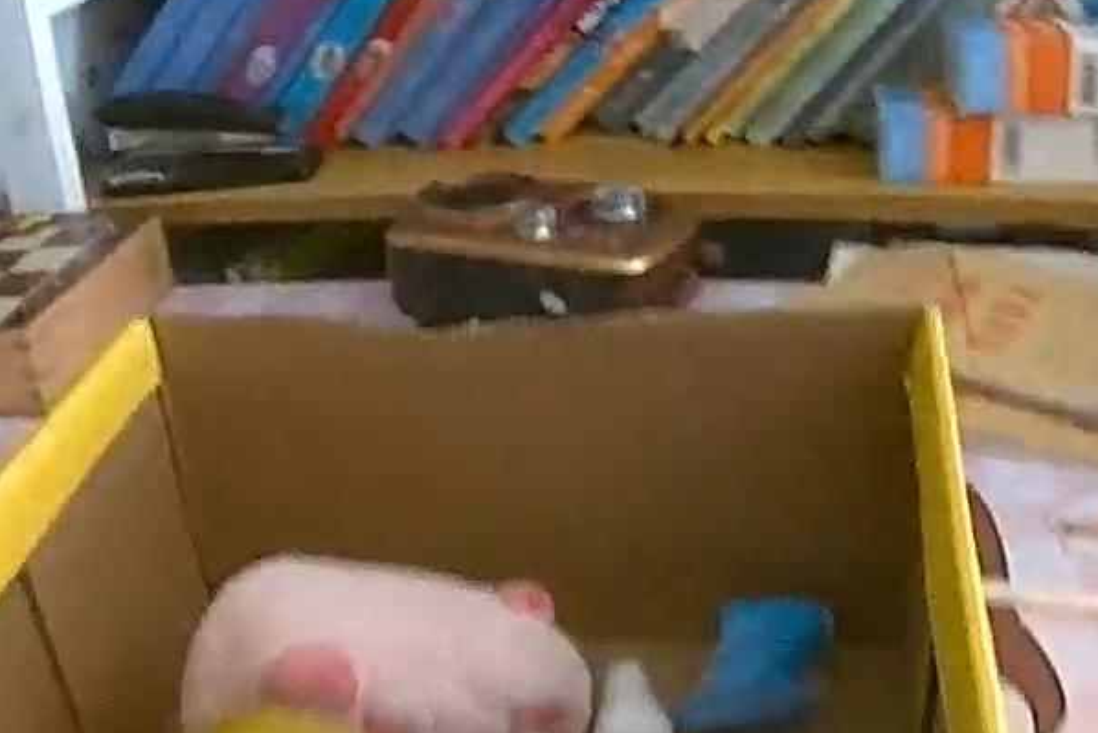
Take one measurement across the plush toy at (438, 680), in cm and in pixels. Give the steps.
True span ≈ 10.6 cm
Opposite edges: (203, 624), (589, 716)
Span in the image = √((589 − 203)² + (716 − 624)²) = 397 px
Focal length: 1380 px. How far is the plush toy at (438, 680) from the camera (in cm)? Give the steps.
Depth = focal length × true span / span in the image = 1380 × 10.6 / 397 = 36.8 cm
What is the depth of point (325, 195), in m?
0.71
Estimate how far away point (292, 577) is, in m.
0.34
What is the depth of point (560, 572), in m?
0.43
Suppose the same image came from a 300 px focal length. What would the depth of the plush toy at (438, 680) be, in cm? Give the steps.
Depth = focal length × true span / span in the image = 300 × 10.6 / 397 = 8.0 cm
